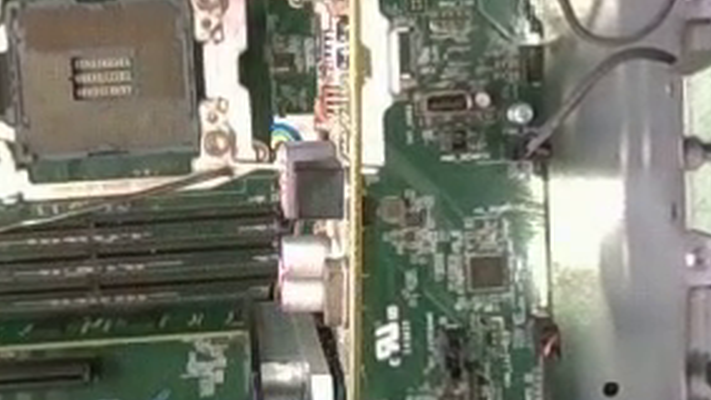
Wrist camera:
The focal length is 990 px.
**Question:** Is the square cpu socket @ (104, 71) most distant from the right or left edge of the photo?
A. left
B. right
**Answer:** B

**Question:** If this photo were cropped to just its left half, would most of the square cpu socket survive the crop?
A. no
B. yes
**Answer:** B

